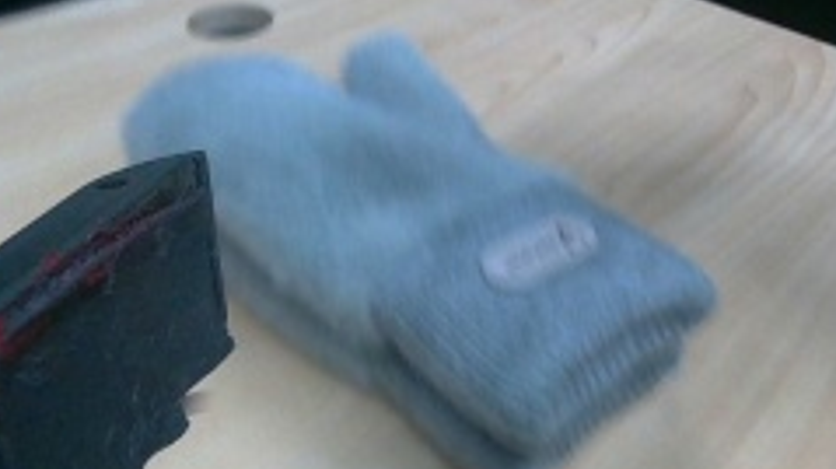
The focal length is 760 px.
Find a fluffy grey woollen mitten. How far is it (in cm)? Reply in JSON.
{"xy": [466, 288], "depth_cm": 21.3}
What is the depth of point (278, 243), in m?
0.24
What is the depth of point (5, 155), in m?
0.34
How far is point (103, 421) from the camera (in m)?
0.07
